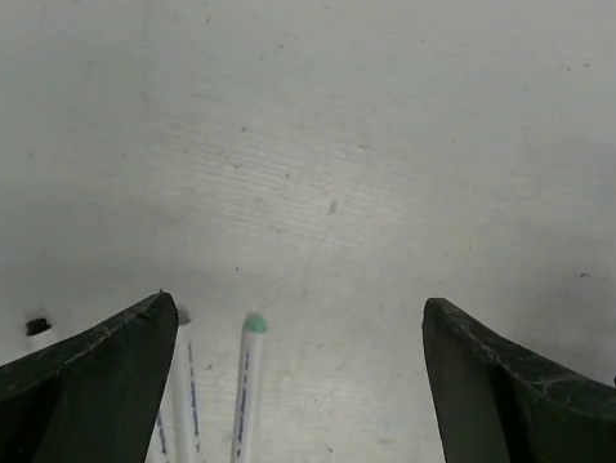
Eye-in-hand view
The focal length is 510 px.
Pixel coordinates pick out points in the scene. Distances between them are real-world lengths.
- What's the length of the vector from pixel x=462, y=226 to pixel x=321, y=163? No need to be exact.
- Straight line: 103 millimeters.
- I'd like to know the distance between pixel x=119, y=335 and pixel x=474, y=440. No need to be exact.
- Straight line: 78 millimeters.
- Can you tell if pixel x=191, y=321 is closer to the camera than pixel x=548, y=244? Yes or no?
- yes
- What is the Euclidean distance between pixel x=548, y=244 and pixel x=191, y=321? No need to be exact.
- It comes to 244 millimeters.
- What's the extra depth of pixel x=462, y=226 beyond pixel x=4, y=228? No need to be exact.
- Estimated 66 millimeters.
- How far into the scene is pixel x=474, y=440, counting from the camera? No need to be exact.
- It's 98 millimeters away.
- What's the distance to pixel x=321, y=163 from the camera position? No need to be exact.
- The camera is 305 millimeters from pixel x=321, y=163.
